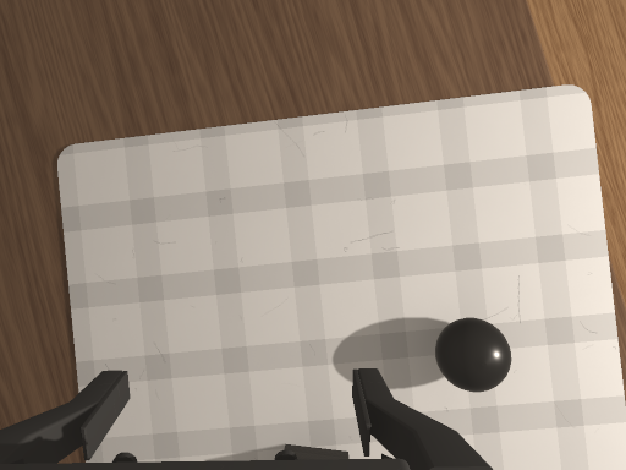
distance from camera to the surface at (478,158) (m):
0.24
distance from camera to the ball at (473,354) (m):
0.20
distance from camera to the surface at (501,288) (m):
0.23
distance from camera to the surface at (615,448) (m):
0.23
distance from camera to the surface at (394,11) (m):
0.24
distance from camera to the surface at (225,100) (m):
0.25
